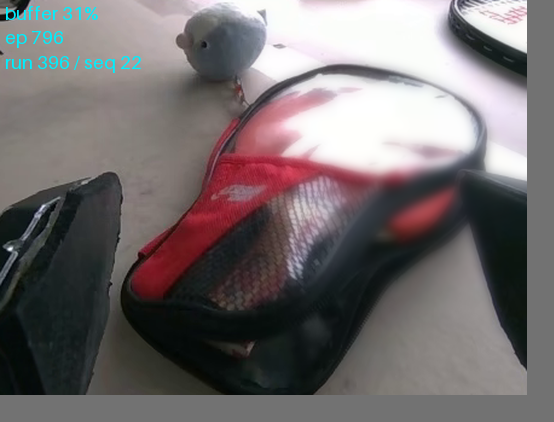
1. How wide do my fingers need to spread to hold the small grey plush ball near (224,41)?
3.0 inches
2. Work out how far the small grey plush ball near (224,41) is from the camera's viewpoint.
15.1 inches
